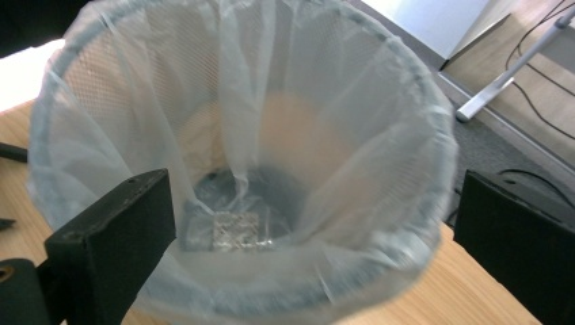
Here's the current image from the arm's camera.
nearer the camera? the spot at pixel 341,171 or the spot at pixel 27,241 The spot at pixel 341,171
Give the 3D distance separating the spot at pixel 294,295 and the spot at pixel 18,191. Around 45.2 centimetres
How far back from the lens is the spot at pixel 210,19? Around 22.7 centimetres
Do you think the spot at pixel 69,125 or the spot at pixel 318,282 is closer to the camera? The spot at pixel 318,282
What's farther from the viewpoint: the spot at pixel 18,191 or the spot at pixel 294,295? The spot at pixel 18,191
